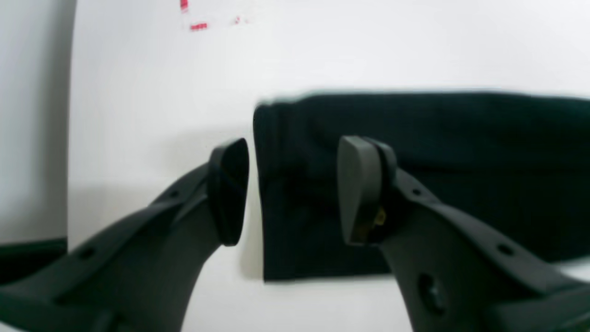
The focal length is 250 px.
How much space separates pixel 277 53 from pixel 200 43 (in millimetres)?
88

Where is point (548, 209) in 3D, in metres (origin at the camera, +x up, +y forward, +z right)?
(-0.035, 0.213, 0.214)

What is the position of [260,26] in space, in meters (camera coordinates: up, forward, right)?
(0.150, 0.263, -0.041)

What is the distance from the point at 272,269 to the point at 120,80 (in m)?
0.261

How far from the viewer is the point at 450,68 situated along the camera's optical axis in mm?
224

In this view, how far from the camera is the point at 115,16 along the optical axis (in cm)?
28.8

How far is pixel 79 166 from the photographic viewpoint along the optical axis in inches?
10.63

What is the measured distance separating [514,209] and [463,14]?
18.0 cm

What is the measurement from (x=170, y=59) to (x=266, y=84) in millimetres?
114

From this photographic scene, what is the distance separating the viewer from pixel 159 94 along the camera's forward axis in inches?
10.61

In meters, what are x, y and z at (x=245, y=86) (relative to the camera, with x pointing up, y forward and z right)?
(0.085, 0.260, -0.057)

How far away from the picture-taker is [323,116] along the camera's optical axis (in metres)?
0.243

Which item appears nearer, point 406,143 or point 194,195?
point 194,195

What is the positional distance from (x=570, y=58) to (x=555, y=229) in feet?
0.484

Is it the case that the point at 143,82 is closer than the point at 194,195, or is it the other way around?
the point at 194,195

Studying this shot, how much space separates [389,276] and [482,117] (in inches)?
6.42

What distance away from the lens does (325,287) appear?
0.231 meters

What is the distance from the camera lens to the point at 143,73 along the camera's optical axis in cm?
27.4

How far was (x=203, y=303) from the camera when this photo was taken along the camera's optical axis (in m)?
0.249

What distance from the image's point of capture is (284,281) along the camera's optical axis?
0.237 metres
